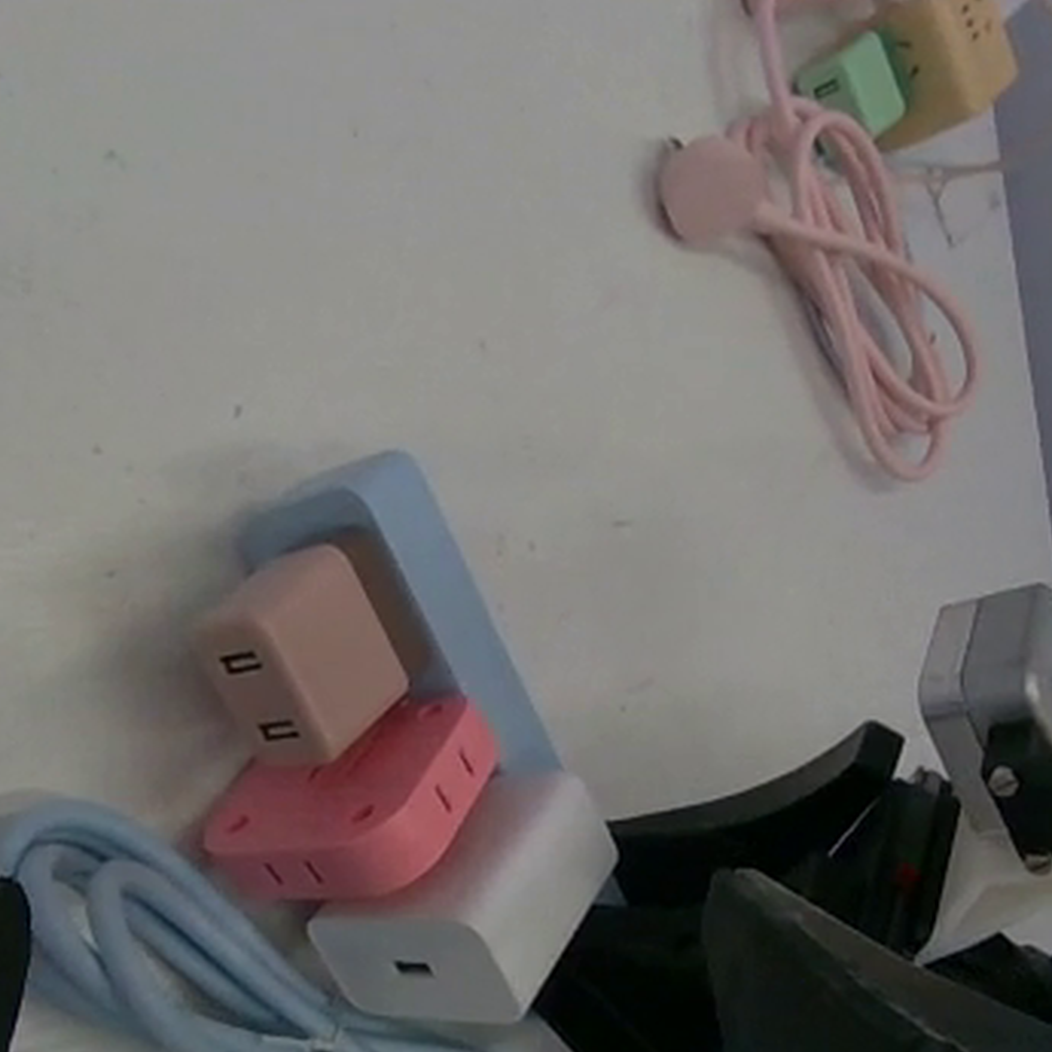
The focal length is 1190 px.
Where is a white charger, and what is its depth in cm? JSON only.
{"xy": [458, 946], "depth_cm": 26.1}
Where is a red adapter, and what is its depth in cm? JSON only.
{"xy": [358, 824], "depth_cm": 26.2}
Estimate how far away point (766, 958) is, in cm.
12.4
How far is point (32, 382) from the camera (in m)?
0.282
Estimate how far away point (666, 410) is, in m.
0.448
